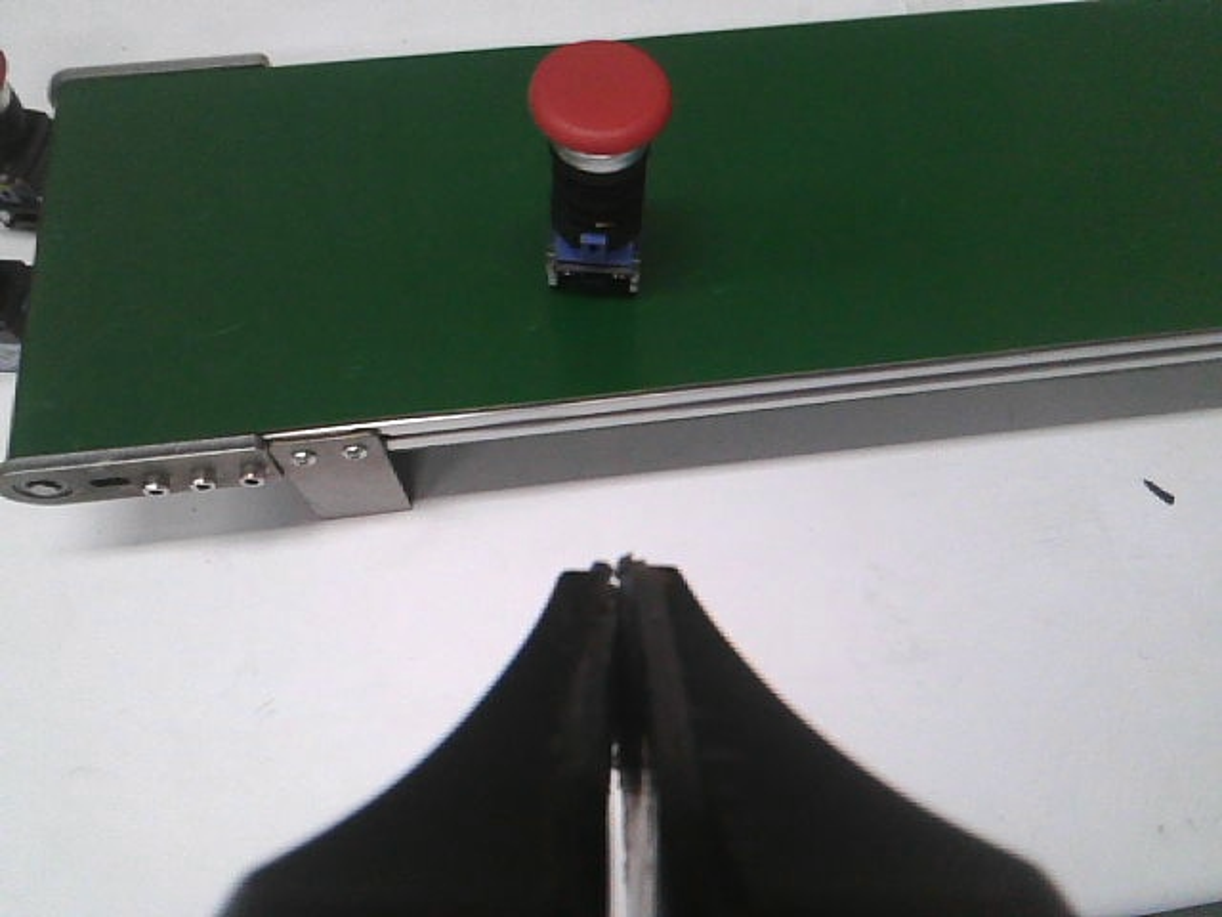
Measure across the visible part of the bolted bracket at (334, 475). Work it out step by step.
Physical span: about 3.4 cm
Opposite edges: (287, 479), (394, 471)
Span in the image = sqrt((394 - 287)^2 + (479 - 471)^2) = 107 px
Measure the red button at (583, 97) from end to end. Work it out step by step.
Physical span: about 3.6 cm
Opposite edges: (529, 97), (671, 97)
Span in the image = 671 - 529 = 142 px
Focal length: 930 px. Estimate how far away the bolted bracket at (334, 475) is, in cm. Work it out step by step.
Depth = focal length * physical span / span in the image = 930 * 3.4 / 107 = 29.6 cm
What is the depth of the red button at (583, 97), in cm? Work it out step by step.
Depth = focal length * physical span / span in the image = 930 * 3.6 / 142 = 23.6 cm
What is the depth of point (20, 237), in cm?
39.7
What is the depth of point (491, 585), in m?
0.341
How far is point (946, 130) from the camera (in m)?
0.346
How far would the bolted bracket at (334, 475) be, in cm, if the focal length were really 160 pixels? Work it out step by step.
Depth = focal length * physical span / span in the image = 160 * 3.4 / 107 = 5.1 cm
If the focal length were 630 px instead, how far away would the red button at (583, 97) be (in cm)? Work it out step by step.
Depth = focal length * physical span / span in the image = 630 * 3.6 / 142 = 16.0 cm
